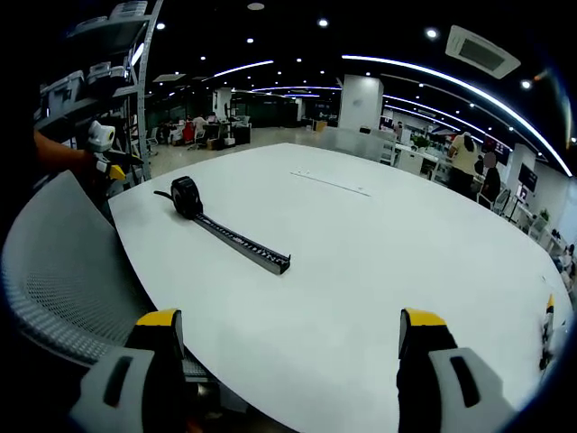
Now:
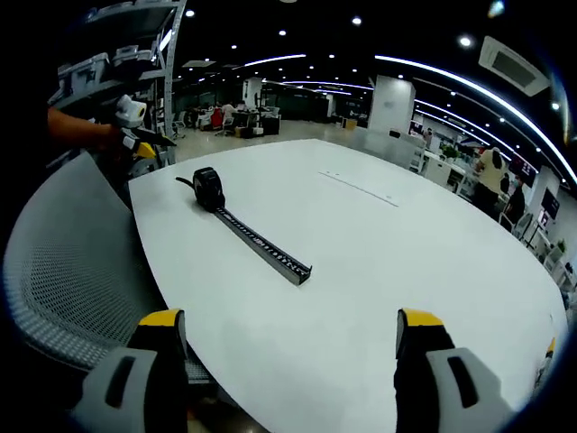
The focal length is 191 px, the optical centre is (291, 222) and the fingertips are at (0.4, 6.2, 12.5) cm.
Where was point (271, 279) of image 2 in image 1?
[254, 272]
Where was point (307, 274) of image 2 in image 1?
[287, 263]
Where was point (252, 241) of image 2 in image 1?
[232, 240]
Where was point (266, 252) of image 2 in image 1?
[246, 248]
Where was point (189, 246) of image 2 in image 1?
[173, 252]
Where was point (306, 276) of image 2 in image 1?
[286, 265]
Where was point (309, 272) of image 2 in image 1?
[289, 261]
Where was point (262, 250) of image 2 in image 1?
[242, 247]
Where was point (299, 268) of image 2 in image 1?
[279, 258]
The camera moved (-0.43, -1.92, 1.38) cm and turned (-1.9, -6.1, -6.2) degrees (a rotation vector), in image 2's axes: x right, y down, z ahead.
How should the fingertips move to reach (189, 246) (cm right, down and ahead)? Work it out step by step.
In image 1: (173, 252)
Lens distortion: too large to triangulate
Depth by eye ≈ 29.5 cm
Right of the camera ≈ -17.5 cm
Down from the camera ≈ 4.2 cm
Offset = (right, down, depth) - fingertips = (-17.5, 4.2, 29.5) - (0.4, 6.2, 12.5) = (-17.9, -2.0, 17.0) cm
Would closing now pinch that exact spot? no
